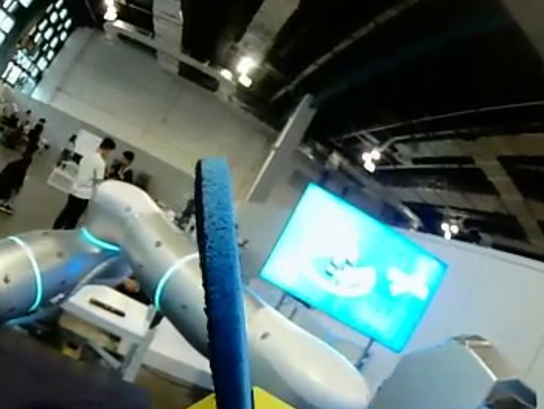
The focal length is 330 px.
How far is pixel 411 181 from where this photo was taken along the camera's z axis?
24.092 feet

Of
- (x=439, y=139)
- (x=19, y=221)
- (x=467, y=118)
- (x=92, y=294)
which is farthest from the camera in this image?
(x=439, y=139)

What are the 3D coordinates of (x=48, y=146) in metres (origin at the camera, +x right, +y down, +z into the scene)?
(-5.525, -1.712, 6.875)

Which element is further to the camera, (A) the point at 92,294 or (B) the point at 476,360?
(A) the point at 92,294

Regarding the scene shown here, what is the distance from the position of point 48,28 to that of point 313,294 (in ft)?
31.935

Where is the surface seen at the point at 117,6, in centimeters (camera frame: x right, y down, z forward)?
(-367.6, -524.1, 661.2)

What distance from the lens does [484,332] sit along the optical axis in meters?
2.265

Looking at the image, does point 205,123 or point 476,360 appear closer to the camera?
point 476,360

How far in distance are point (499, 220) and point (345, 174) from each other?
12.990ft

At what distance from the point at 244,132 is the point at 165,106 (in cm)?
214.6

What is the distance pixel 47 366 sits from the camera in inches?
27.57

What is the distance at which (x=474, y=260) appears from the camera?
9.316ft

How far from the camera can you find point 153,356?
7.900 feet

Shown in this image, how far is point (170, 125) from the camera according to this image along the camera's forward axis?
25.930 ft

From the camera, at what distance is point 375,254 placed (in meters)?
1.888

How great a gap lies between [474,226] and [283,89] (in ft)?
17.801

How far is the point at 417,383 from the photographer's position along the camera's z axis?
432 millimetres

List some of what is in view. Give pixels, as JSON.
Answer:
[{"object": "blue insole", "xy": [226, 349]}]
